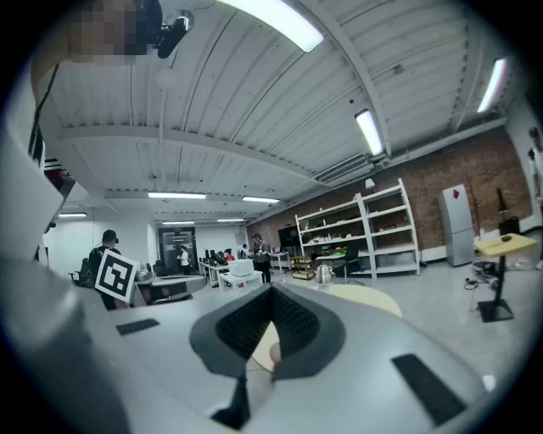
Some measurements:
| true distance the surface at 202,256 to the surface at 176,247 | 4.5 feet |
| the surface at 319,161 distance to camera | 8.9 feet |
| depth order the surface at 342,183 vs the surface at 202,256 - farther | the surface at 202,256 |
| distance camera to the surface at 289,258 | 15.3 feet |
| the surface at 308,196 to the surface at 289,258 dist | 7.9 feet |
